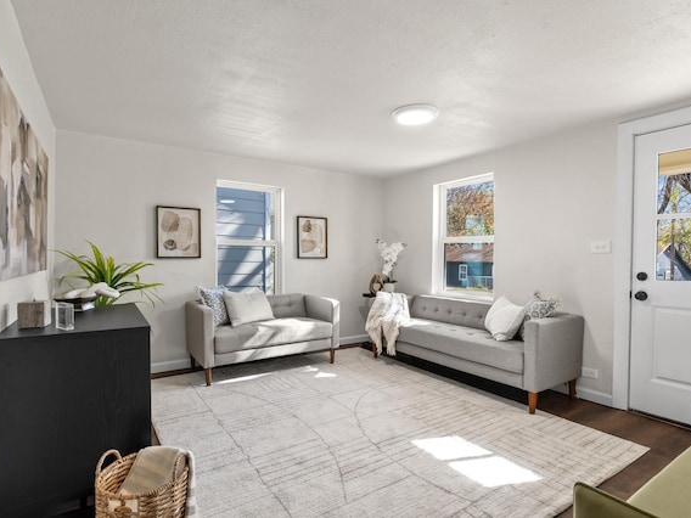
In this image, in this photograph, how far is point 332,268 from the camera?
528cm

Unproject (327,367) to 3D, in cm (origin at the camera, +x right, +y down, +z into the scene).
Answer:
(-19, 116, 422)

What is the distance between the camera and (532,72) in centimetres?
241

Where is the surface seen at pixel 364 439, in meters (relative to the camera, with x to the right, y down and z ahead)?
(0.12, 1.17, 2.58)

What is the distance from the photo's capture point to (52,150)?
341 cm

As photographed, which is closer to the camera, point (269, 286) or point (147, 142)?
point (147, 142)

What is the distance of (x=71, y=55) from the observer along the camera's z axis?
7.30 feet

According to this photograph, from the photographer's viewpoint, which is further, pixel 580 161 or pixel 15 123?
pixel 580 161

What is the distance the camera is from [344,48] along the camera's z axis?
2.14 m

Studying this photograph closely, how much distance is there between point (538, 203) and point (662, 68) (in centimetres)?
154

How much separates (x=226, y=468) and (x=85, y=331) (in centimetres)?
111

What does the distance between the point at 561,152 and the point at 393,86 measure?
1898mm

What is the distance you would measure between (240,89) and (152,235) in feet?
6.68

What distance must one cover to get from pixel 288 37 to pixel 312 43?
0.42 feet

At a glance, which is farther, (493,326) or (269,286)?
(269,286)

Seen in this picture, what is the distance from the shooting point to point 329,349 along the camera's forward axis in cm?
437

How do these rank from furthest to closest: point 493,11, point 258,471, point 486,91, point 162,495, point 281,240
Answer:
point 281,240 → point 486,91 → point 258,471 → point 493,11 → point 162,495

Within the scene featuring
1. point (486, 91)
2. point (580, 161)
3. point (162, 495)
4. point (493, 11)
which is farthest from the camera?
point (580, 161)

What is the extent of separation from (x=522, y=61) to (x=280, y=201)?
3202mm

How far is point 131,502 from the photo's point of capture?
4.75 feet

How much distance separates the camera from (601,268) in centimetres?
331

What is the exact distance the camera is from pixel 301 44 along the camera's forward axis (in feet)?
6.88

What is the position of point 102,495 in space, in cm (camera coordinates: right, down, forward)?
(-90, 88, 146)
